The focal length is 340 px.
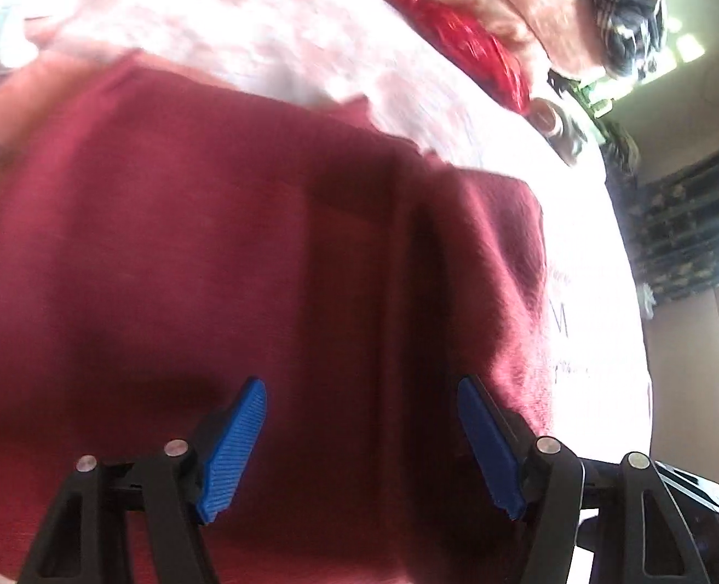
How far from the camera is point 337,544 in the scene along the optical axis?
0.398 ft

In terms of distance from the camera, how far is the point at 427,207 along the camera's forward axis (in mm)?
182

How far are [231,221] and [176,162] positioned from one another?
0.045 m

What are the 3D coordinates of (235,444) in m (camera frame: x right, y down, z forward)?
(-0.036, 0.044, 0.085)

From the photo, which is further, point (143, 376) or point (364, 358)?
point (364, 358)

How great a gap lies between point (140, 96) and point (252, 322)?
0.148 m

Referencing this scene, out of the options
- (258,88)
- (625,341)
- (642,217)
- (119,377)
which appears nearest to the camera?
(119,377)

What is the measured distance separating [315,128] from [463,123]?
0.238 m

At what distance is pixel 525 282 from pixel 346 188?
0.115m

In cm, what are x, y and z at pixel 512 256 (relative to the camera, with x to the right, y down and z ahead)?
(8.6, -2.0, 17.4)

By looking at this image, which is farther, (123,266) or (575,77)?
(575,77)

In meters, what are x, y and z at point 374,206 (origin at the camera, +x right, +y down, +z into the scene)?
(0.008, -0.049, 0.189)

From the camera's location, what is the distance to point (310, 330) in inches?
5.83

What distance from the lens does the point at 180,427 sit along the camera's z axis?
0.108 metres

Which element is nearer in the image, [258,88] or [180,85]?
[180,85]

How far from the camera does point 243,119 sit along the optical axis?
166 millimetres

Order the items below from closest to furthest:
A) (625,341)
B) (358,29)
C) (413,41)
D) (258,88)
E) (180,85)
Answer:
1. (180,85)
2. (258,88)
3. (358,29)
4. (413,41)
5. (625,341)

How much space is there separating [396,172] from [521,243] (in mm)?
87

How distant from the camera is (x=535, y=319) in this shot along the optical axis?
0.172m

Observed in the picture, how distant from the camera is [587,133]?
0.523 metres

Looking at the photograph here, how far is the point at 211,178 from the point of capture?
0.478 feet

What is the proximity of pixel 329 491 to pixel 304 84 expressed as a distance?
27.5 centimetres

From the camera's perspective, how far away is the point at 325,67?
251mm
